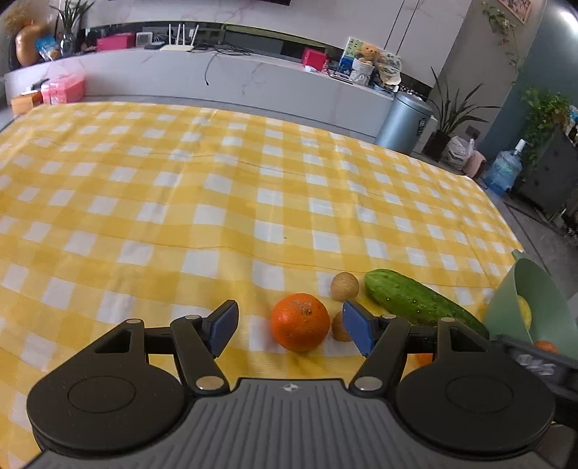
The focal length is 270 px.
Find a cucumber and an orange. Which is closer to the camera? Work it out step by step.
Cucumber: at (419, 303), depth ≈ 22.0 cm
Orange: at (301, 322), depth ≈ 18.0 cm
Compare the depths: 18.0 < 22.0
Closer: orange
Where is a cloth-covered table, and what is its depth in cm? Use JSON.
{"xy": [181, 188], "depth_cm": 28.0}
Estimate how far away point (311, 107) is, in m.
1.51
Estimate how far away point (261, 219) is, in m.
0.28
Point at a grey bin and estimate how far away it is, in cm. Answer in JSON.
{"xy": [403, 123], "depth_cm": 137.9}
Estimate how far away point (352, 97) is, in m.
1.46
